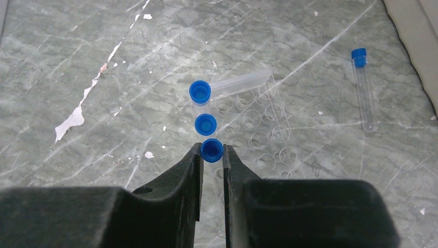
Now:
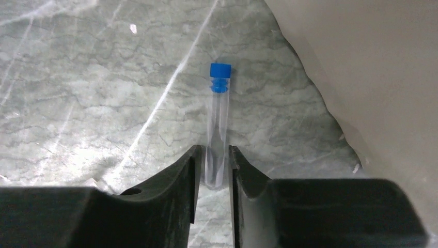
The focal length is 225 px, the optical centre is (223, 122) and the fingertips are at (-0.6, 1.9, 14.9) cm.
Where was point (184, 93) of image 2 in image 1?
[333, 53]
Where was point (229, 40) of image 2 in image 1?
[365, 34]
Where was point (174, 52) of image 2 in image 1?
[333, 30]
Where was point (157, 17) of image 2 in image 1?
[330, 12]
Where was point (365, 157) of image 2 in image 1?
out of view
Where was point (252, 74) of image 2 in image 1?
[375, 56]
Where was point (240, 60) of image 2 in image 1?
[369, 46]
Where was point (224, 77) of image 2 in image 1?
[362, 55]
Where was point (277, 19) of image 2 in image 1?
[397, 31]
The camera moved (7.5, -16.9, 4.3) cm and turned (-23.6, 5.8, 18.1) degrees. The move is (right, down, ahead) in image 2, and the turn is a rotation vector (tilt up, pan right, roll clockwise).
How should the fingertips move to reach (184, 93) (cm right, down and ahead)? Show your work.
In image 1: (333, 53)
Lens distortion: small
With the camera's turn undone = (333, 53) rotated by (23.6, -5.8, -18.1) degrees = (284, -102)
Disparity in y = -102 - 93 = -195 px
Pixels from centre = -102 - 122 = -224 px
Depth = (focal length * move down - pixels from centre * move ahead) / disparity = (225 * (-16.9) - (-224) * 4.3) / (-195) = (-3802.5 - (-963.2)) / (-195) = -2839.3 / (-195) = 14.6 cm
Right of the camera = (x - centre x) * depth / focal length = (184 - 223) * 14.6 / 225 = -2.5 cm
Down from the camera = (y - centre y) * depth / focal length = (93 - 122) * 14.6 / 225 = -1.9 cm
Offset = (right, down, depth) - fingertips = (-2.5, -1.9, 14.6) - (-0.6, 1.9, 14.9) = (-1.9, -3.8, -0.3) cm
Between the fingers? no
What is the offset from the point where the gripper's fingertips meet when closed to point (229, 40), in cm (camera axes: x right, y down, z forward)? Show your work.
In image 1: (365, 34)
Lens distortion: small
With the camera's turn undone = (365, 34) rotated by (23.6, -5.8, -18.1) degrees = (318, -146)
Disparity in y = -146 - 40 = -186 px
Pixels from centre = -146 - 122 = -268 px
Depth = (focal length * move down - pixels from centre * move ahead) / disparity = (225 * (-16.9) - (-268) * 4.3) / (-186) = (-3802.5 - (-1152.4)) / (-186) = -2650.1 / (-186) = 14.2 cm
Right of the camera = (x - centre x) * depth / focal length = (229 - 223) * 14.2 / 225 = 0.4 cm
Down from the camera = (y - centre y) * depth / focal length = (40 - 122) * 14.2 / 225 = -5.2 cm
Offset = (right, down, depth) - fingertips = (0.4, -5.2, 14.2) - (-0.6, 1.9, 14.9) = (1.0, -7.1, -0.7) cm
Between the fingers? no
